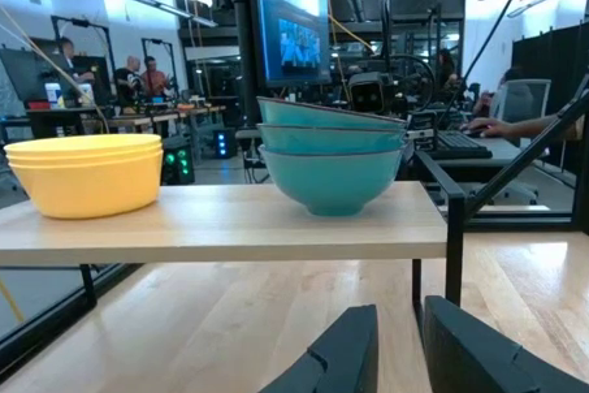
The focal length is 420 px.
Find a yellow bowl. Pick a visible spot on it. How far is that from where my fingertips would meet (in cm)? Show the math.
Where the fingertips would meet: at (396, 311), depth ~ 11.0 cm
Yellow bowl: at (100, 189), depth ~ 34.5 cm
Forward = object depth - fingertip depth = 34.5 - 11.0 = 23.5 cm
Right of the fingertips ~ -22.2 cm
Down from the fingertips ~ -5.9 cm
Distance = sqrt(forward**2 + right**2 + down**2) = sqrt(23.5**2 + (-22.2)**2 + (-5.9)**2) = 32.9 cm
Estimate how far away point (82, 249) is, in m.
0.291
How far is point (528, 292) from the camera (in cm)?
54.4
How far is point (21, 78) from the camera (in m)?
3.566
